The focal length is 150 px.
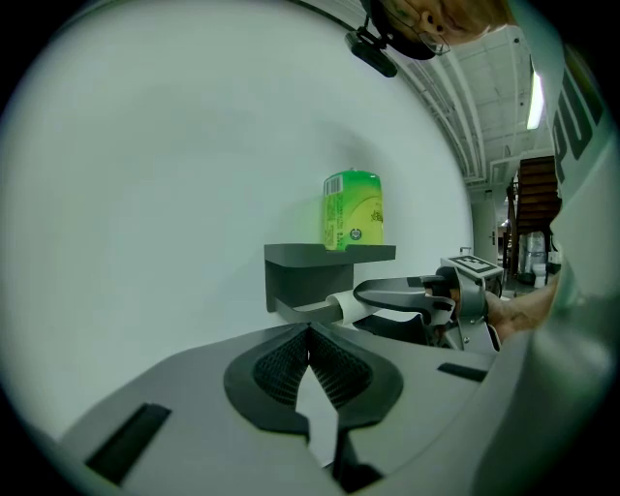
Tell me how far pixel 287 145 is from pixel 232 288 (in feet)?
0.748

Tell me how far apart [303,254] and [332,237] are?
0.077 metres

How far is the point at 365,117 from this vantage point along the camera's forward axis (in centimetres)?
31.5

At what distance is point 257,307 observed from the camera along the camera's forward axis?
18.5cm

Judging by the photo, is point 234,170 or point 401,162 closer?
point 234,170

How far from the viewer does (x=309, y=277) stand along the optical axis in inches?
8.79

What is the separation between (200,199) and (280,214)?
0.107 meters

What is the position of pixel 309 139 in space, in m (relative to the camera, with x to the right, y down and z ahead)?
(0.001, -0.196, 0.227)

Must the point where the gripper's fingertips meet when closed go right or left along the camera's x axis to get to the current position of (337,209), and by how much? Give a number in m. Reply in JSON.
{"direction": "right", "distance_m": 0.028}

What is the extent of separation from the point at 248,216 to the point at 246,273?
75 millimetres

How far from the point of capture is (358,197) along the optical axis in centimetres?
16.6

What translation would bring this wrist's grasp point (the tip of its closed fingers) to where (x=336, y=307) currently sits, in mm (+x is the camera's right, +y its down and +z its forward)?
(22, 12, 41)

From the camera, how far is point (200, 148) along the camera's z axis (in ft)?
0.478

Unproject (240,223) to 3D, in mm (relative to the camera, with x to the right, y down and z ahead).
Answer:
(-87, -32, 176)

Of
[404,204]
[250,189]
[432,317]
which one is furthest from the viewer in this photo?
[404,204]

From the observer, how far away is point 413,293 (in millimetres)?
128

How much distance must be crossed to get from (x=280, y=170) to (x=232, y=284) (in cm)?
17.3

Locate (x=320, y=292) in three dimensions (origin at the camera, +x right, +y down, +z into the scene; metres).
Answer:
(0.018, 0.072, 0.234)

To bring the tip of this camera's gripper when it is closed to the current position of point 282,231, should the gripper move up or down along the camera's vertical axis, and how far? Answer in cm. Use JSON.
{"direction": "up", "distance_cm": 7.8}

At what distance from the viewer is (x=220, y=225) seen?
6.45 inches

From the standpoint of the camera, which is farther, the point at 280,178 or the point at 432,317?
the point at 280,178

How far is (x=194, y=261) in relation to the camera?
0.148 meters

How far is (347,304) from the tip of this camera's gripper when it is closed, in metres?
0.059

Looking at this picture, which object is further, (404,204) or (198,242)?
(404,204)

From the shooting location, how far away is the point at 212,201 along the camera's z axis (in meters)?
0.158

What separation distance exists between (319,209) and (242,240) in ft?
0.420

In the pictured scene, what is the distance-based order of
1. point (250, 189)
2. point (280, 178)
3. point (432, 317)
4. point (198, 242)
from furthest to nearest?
1. point (280, 178)
2. point (250, 189)
3. point (198, 242)
4. point (432, 317)
